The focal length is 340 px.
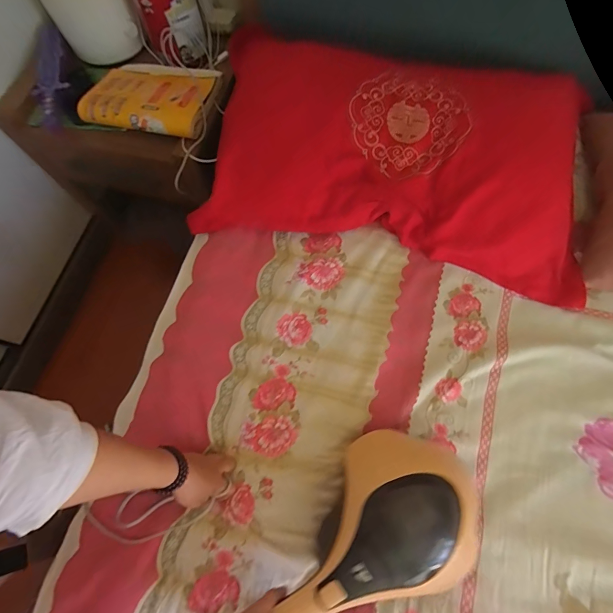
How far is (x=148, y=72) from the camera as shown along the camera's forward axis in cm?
75.1

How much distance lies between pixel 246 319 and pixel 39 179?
779mm

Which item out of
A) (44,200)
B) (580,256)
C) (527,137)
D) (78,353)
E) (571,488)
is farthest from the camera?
(44,200)

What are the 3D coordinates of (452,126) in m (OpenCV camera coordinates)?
(0.258, -0.318, 0.597)

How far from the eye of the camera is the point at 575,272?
57.6cm

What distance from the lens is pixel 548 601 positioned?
45.8 cm

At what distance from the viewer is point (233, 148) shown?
631 millimetres

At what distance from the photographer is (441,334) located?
0.589 m

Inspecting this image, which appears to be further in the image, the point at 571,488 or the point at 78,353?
the point at 78,353

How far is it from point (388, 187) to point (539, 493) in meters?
0.542

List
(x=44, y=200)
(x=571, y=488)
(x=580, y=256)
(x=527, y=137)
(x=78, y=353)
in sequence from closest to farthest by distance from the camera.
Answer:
(x=571, y=488) < (x=527, y=137) < (x=580, y=256) < (x=78, y=353) < (x=44, y=200)

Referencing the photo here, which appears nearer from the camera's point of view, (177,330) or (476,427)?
(476,427)

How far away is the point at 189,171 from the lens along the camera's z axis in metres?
0.694

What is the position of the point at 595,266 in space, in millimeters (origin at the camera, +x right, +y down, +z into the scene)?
(497, -69, 583)

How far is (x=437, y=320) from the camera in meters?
0.597

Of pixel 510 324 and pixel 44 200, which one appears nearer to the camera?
pixel 510 324

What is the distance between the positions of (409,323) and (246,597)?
18.52 inches

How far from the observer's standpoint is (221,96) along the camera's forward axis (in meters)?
0.753

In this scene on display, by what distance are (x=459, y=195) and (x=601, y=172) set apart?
273mm

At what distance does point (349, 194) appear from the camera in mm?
614

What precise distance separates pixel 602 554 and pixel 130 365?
0.958m

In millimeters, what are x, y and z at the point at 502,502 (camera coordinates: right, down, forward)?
(291, 291, 502)

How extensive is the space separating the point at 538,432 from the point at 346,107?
0.632 meters
